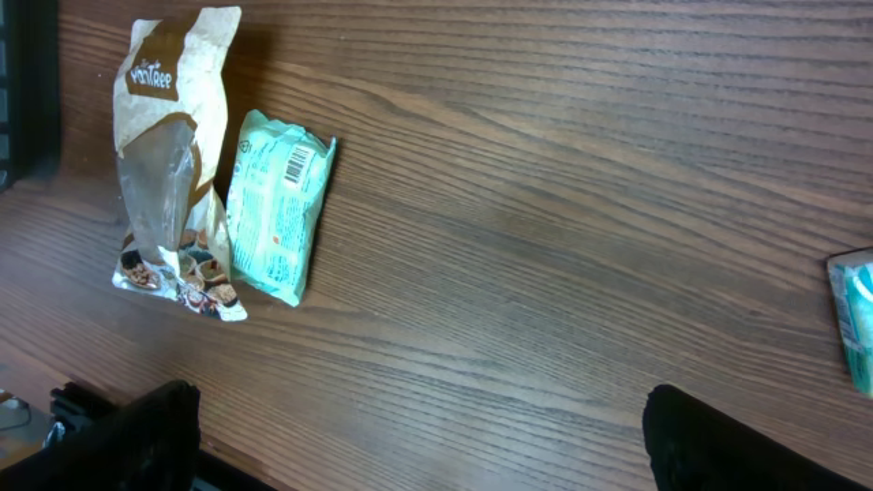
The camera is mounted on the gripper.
What 3D move in camera directions (left/right, up/down, forward/back) takes the tan PanTree snack bag at (171,104) to the position of the teal packet at (283,157)? In millimetres, please. Use signs: + is left and down and forward. Answer in JSON. Answer: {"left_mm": -73, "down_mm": 35, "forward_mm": 10}
Is the teal packet wider than a width of 100 mm? Answer in JSON. Answer: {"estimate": false}
